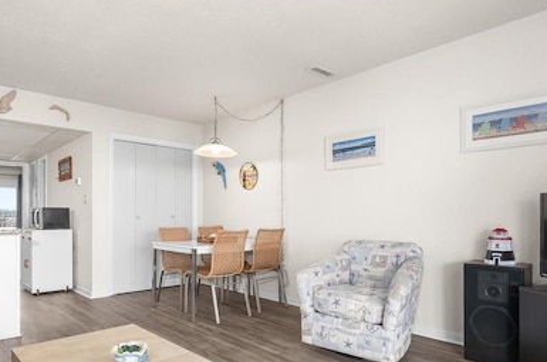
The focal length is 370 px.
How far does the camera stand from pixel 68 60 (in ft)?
11.3

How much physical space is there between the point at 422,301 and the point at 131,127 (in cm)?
413

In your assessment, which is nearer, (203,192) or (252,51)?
(252,51)

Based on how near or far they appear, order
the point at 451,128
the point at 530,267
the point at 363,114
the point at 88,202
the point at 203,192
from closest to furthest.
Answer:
the point at 530,267 → the point at 451,128 → the point at 363,114 → the point at 88,202 → the point at 203,192

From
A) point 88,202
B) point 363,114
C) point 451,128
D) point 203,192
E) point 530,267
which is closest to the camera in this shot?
point 530,267

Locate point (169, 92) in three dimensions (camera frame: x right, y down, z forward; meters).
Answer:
(-1.20, -0.99, 4.35)

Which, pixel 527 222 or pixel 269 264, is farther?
pixel 269 264

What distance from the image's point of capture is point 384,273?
10.2 ft

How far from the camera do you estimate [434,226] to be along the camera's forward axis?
10.6ft

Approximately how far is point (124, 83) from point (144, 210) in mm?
1863

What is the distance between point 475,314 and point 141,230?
162 inches

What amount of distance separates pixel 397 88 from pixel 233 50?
1.52m

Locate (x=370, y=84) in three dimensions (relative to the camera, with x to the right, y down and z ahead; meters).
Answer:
(0.92, -0.92, 3.82)

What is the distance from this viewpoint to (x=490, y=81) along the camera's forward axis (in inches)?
121

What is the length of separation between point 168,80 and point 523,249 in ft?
11.5

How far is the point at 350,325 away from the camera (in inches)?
102

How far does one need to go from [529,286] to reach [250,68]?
2.88 meters

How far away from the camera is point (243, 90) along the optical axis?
14.2 ft

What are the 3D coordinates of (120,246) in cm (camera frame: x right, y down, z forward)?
(-208, 89, 484)

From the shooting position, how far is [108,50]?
3.28 m

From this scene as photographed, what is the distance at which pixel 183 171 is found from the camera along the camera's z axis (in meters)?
5.69

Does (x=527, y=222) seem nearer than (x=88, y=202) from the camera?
Yes

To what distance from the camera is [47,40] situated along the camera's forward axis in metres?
3.06
